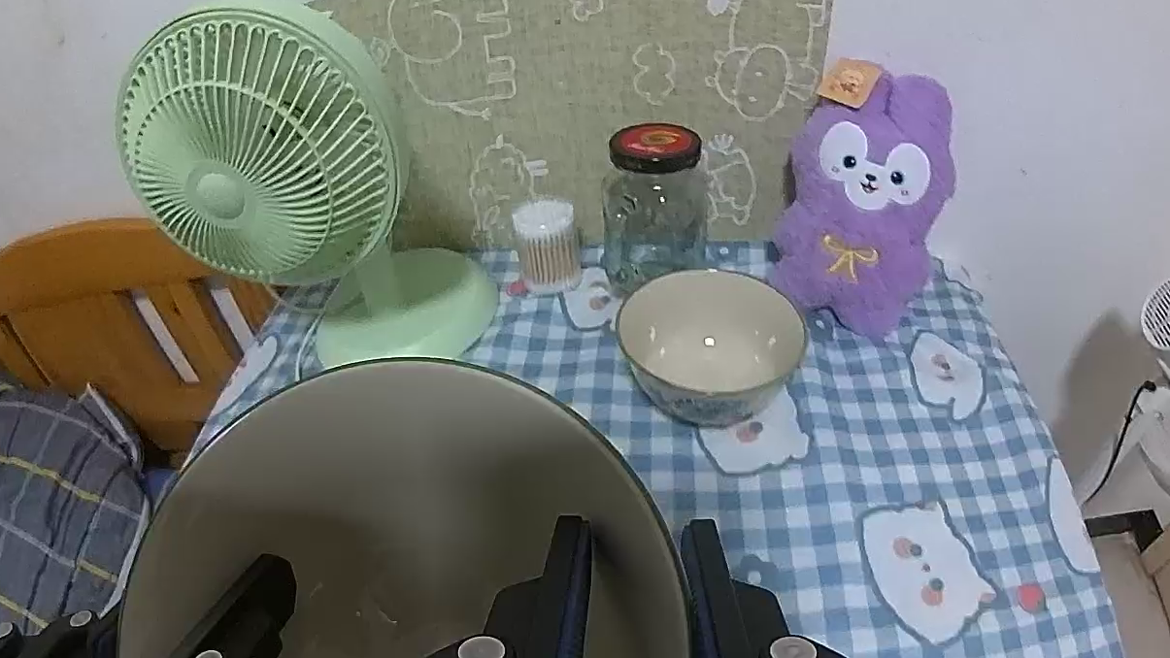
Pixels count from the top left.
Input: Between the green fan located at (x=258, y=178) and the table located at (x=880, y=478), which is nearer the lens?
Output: green fan
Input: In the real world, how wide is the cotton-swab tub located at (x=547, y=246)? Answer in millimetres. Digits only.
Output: 55
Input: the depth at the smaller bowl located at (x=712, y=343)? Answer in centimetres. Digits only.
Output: 43.0
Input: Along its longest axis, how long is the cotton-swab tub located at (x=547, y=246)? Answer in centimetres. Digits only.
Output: 8.3
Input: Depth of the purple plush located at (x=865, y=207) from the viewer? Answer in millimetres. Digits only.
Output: 420
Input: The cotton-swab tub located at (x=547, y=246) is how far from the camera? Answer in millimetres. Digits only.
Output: 485
